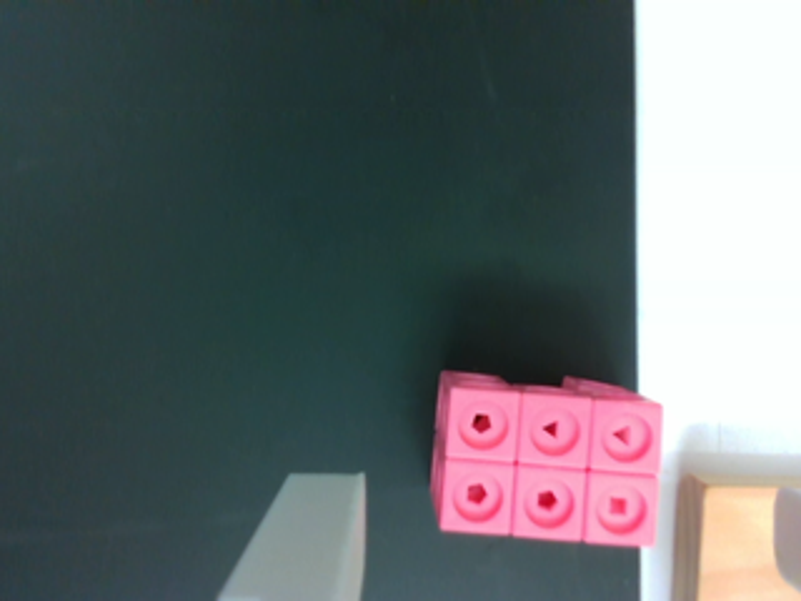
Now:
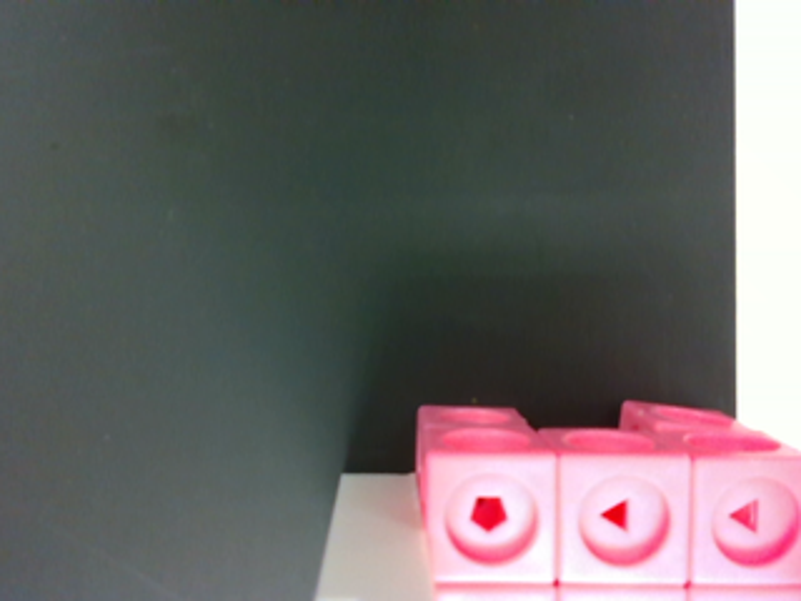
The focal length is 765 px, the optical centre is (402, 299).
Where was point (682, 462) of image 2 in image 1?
[587, 401]
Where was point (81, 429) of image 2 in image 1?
[239, 385]
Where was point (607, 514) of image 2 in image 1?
[546, 428]
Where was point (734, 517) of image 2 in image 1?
[615, 434]
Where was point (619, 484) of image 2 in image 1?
[553, 412]
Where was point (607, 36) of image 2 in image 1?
[558, 148]
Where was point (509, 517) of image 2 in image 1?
[492, 425]
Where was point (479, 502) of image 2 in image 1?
[476, 416]
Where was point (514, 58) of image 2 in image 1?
[502, 162]
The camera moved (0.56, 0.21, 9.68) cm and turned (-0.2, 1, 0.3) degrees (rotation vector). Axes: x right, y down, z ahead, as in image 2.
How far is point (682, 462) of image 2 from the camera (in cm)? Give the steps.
In image 1: (587, 401)
Lens distortion: small
With the camera's turn undone = (587, 401) rotated by (0.2, -1, -0.3) degrees = (573, 397)
Disparity in x = 573 - 682 = -109 px
Pixels from centre = 573 - 402 = 171 px
Depth = (focal length × move right - pixels from centre × move ahead) / disparity = (765 × 0.56 - 171 × 9.68) / (-109) = (428.4 - 1655.28) / (-109) = -1226.88 / (-109) = 11.3 cm
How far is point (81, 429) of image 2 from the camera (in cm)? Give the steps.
In image 1: (239, 385)
Lens distortion: small
With the camera's turn undone = (239, 385) rotated by (0.2, -1, -0.3) degrees = (226, 384)
Disparity in x = 226 - 81 = 145 px
Pixels from centre = 226 - 402 = -176 px
Depth = (focal length × move right - pixels from centre × move ahead) / disparity = (765 × 0.56 - (-176) × 9.68) / 145 = (428.4 - (-1703.68)) / 145 = 2132.08 / 145 = 14.7 cm
